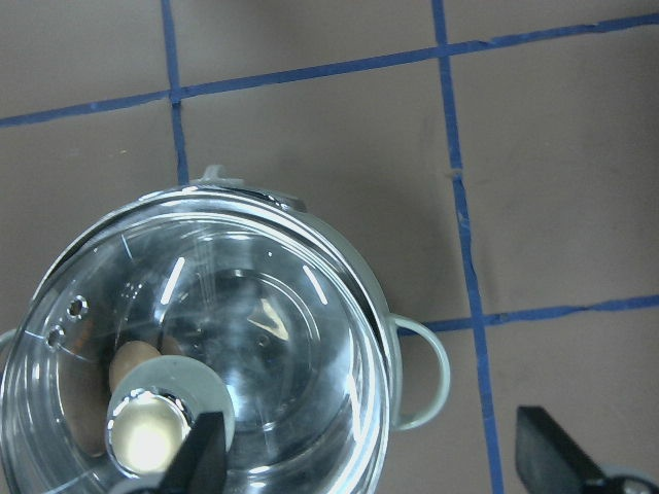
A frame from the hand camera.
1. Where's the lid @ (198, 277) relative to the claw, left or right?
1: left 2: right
1
